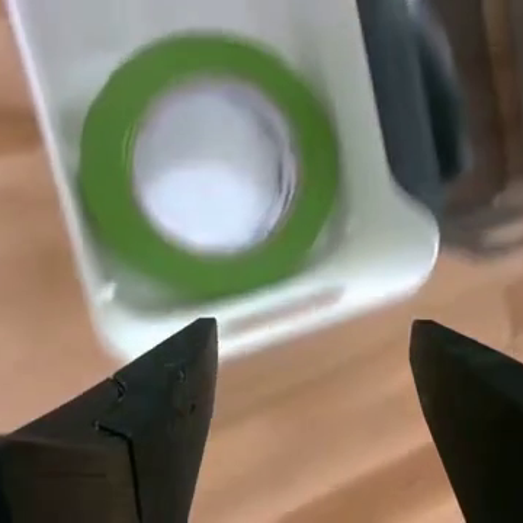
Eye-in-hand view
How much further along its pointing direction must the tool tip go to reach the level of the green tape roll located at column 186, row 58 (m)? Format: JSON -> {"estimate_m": 0.131}
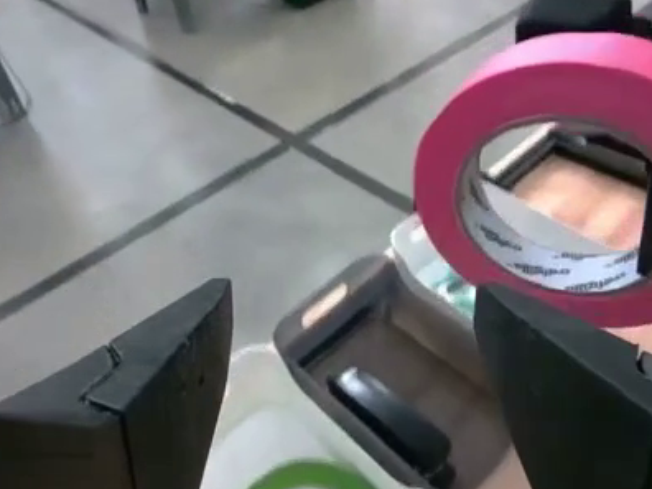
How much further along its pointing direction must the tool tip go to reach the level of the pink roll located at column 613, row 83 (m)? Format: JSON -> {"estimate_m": 0.073}
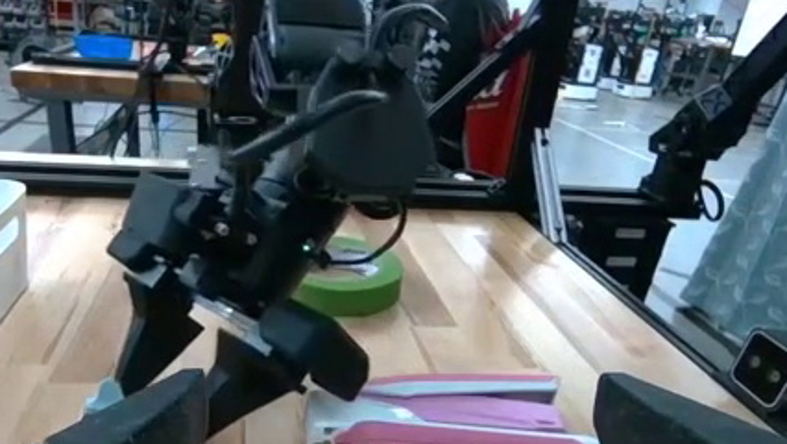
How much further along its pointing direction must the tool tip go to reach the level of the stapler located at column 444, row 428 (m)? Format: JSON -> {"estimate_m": 0.193}
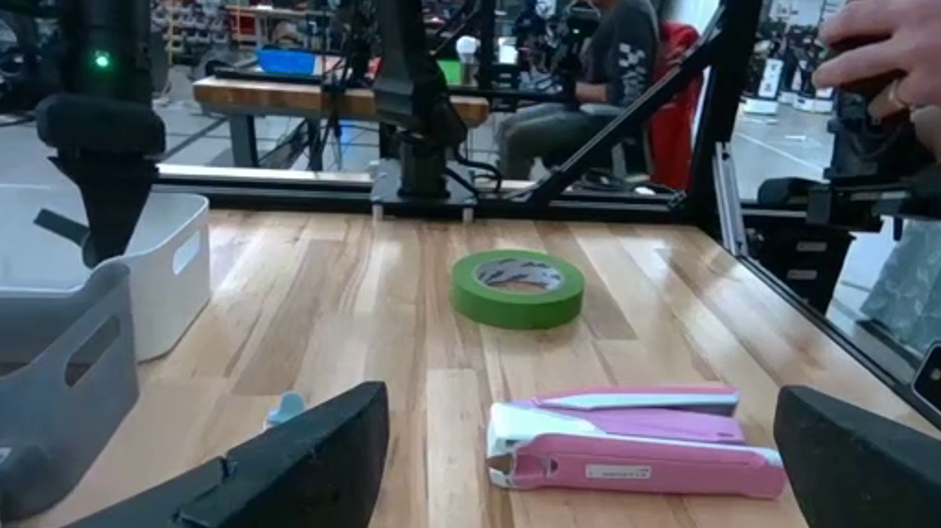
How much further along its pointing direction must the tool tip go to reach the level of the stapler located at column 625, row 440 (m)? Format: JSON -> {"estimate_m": 0.193}
